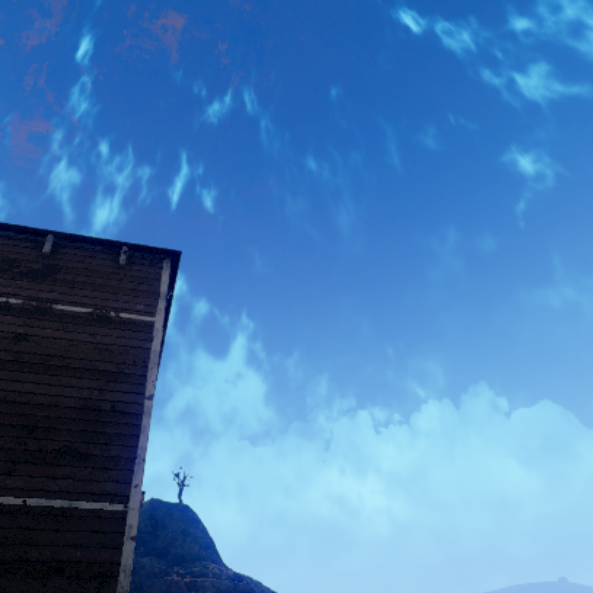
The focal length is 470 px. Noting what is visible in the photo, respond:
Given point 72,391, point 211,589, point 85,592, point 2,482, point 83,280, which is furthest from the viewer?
point 211,589

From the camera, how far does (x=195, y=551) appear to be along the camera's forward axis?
4486cm

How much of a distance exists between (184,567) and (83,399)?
3989 centimetres

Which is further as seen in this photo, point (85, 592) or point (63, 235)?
point (63, 235)

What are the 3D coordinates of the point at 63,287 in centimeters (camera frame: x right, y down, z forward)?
(-523, -20, 999)

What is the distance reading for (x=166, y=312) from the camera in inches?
517

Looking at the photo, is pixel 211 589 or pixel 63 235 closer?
pixel 63 235

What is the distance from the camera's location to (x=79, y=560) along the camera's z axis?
687cm

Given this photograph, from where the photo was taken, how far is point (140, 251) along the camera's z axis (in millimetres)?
11396

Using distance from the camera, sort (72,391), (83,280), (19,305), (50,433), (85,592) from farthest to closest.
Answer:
(83,280)
(19,305)
(72,391)
(50,433)
(85,592)

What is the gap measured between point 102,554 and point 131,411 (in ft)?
7.89

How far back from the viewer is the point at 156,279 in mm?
11030

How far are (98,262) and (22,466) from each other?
4973mm

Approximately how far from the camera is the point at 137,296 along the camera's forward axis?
10.5m

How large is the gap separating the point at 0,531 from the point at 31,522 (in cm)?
42

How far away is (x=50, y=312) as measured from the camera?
946 cm

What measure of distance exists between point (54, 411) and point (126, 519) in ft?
7.67

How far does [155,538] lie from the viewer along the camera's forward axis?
46.2 meters

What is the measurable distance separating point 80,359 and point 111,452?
6.79 feet

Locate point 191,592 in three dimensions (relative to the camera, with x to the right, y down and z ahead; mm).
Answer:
(-7624, 21434, 34080)

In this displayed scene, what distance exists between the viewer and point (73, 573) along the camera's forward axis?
6.75 m

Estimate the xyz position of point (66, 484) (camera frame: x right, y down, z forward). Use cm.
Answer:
(-380, 311, 747)

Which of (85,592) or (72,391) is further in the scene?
(72,391)
